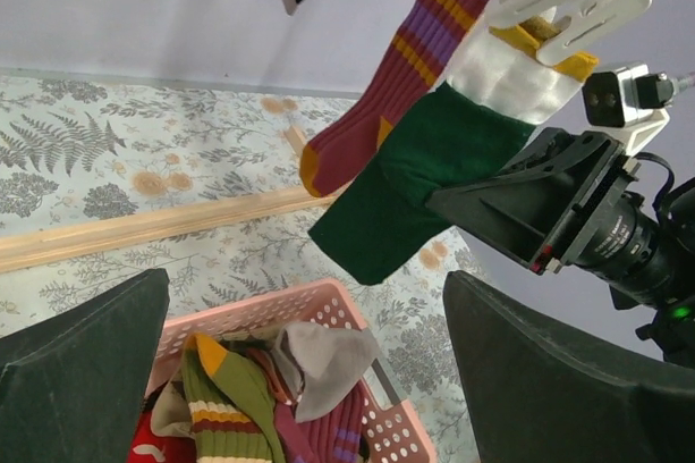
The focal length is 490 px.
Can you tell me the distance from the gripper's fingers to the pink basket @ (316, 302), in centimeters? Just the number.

40.0

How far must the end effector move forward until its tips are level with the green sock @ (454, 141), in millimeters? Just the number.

155

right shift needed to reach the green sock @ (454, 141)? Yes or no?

yes

